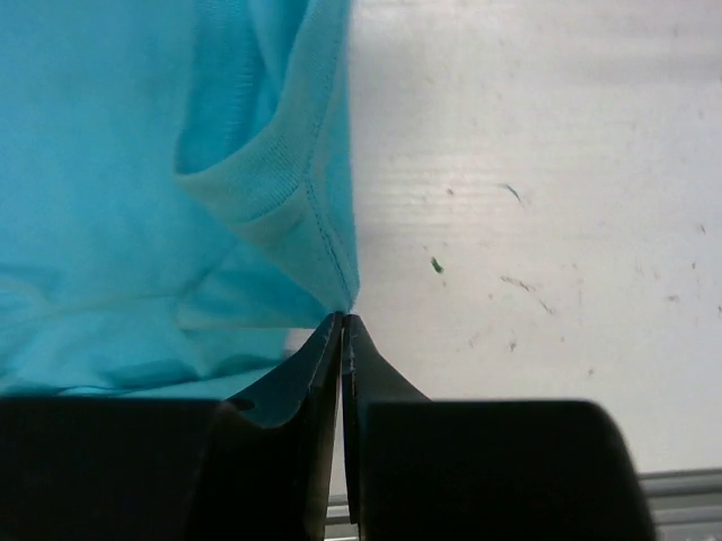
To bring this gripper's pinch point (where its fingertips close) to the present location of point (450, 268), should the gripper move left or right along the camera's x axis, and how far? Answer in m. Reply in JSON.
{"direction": "right", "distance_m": 0.047}

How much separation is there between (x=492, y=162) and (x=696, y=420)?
21.3cm

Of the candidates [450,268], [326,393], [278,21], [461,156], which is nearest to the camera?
[326,393]

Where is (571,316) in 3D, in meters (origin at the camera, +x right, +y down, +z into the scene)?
(0.105, 0.019, 0.220)

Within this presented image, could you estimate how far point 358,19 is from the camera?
155mm

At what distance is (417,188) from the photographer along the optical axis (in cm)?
18.5

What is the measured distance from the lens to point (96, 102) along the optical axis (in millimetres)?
160

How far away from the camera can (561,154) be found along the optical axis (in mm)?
183

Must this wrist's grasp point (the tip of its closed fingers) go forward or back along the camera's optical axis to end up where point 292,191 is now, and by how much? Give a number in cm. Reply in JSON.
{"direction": "forward", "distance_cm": 1.9}

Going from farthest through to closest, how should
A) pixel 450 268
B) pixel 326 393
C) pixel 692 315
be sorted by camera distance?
pixel 692 315 > pixel 450 268 > pixel 326 393

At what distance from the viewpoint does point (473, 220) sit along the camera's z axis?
193mm

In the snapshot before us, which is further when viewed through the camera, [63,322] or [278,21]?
[63,322]

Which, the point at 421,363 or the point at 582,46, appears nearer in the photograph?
the point at 582,46

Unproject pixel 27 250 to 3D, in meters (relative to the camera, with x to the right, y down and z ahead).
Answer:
(-0.140, -0.011, 0.183)

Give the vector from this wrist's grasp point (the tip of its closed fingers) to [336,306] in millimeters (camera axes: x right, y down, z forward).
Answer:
(-4, -4, 43)

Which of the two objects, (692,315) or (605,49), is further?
(692,315)

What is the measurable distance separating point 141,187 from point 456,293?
0.472 feet

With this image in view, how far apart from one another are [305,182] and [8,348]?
157 mm

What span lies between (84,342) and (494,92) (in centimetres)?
20.7

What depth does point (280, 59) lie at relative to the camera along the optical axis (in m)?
0.156

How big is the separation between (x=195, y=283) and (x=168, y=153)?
2.19 inches

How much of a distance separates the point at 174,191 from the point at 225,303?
5.1cm

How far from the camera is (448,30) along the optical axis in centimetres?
15.9

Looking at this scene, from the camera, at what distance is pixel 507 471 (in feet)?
0.104

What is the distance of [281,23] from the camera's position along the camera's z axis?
15.2 centimetres

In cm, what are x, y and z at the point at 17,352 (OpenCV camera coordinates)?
(-15.7, 3.4, 19.9)

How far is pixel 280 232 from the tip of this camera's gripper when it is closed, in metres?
0.051
